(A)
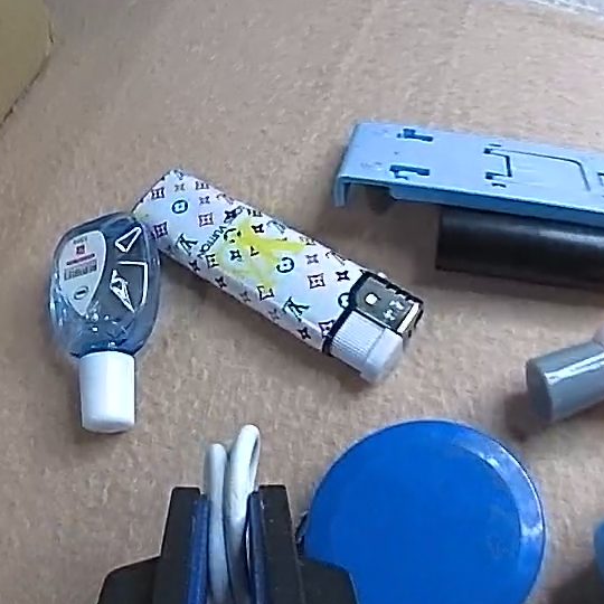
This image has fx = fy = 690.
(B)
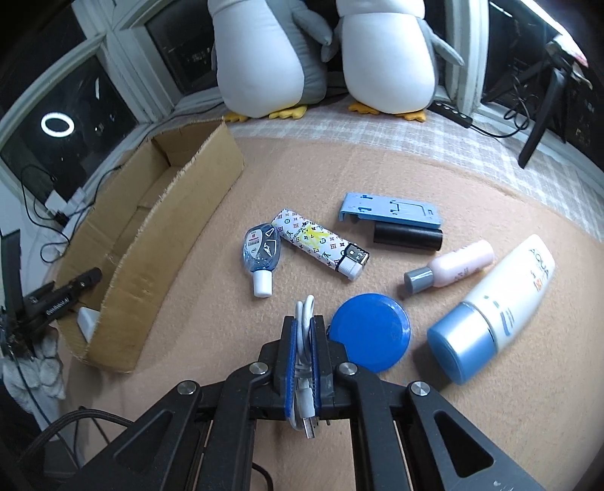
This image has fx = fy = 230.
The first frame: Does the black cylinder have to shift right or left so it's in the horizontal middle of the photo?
Left.
